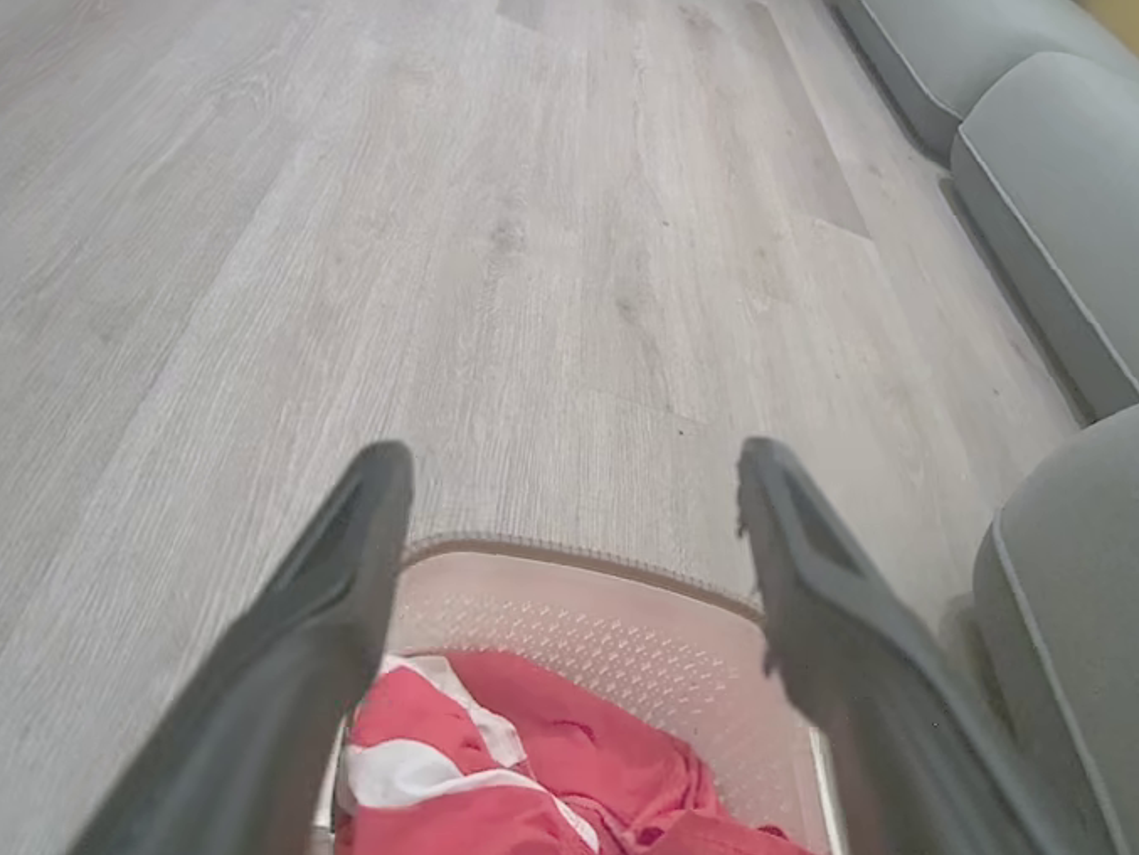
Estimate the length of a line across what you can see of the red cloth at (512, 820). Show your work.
Actual size ≈ 24.1 cm
Edge pixels: (352, 804), (806, 850)
Size in the image = √((806 − 352)² + (850 − 804)²) = 456 px
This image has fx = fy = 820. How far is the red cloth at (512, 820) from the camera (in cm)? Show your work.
Distance = focal length × actual size ÷ size in the image = 820 × 24.1 ÷ 456 = 43.3 cm
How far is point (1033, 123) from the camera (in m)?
1.593
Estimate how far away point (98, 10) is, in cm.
102.2
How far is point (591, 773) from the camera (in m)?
0.541
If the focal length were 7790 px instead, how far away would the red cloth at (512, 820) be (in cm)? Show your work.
Distance = focal length × actual size ÷ size in the image = 7790 × 24.1 ÷ 456 = 411.7 cm
